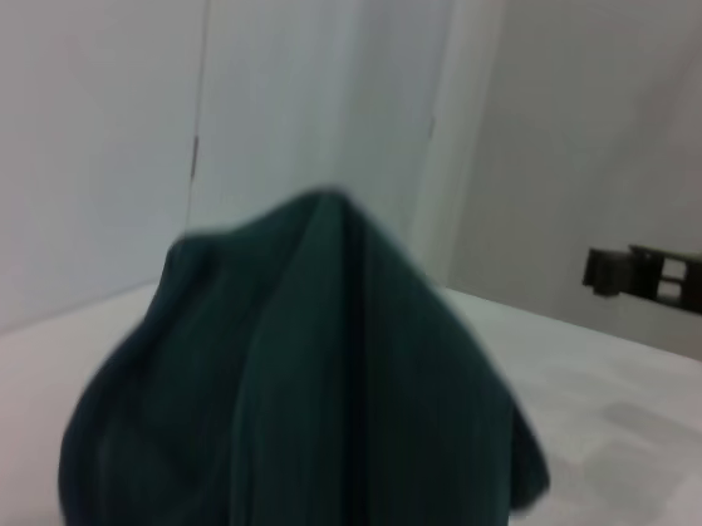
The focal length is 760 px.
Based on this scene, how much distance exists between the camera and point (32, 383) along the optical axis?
498 millimetres

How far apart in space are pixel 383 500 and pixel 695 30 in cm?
144.5

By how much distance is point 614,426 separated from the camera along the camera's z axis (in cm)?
59.3

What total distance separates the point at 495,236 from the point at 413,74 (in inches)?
21.14

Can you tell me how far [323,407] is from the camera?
0.758 ft

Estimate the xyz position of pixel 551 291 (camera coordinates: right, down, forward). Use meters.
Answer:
(0.416, 0.060, 1.599)

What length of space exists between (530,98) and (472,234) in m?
0.300

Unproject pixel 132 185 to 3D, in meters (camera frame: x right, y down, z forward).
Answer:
(-0.190, -0.068, 0.666)

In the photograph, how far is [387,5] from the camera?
1027 millimetres

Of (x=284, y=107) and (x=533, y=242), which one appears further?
(x=533, y=242)

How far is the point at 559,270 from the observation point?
1585 millimetres

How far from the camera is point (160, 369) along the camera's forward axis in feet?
0.916

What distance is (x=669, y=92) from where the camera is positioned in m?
1.460

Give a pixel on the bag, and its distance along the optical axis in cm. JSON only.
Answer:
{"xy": [308, 394], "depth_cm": 23.0}

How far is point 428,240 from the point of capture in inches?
58.49

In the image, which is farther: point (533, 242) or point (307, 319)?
point (533, 242)

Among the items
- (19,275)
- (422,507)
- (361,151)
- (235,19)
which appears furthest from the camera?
(361,151)

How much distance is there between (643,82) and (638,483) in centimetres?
113.1
